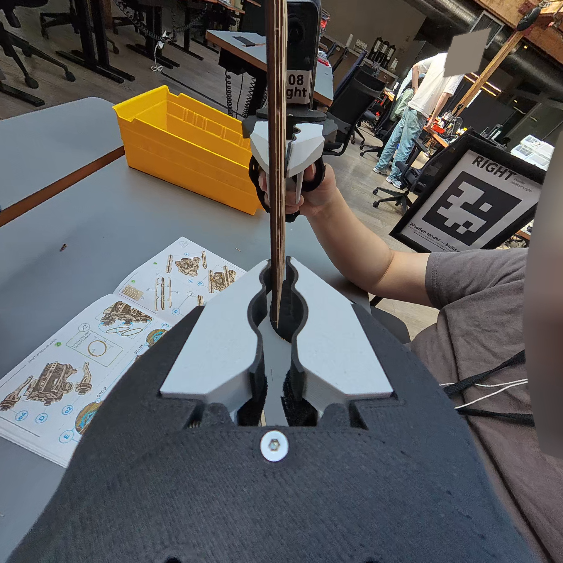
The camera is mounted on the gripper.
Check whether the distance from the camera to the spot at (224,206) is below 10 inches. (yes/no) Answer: no
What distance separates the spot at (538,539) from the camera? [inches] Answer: Depth: 9.3 inches.
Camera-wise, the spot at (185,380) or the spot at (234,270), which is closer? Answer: I'd say the spot at (185,380).
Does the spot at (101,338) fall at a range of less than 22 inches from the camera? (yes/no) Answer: yes
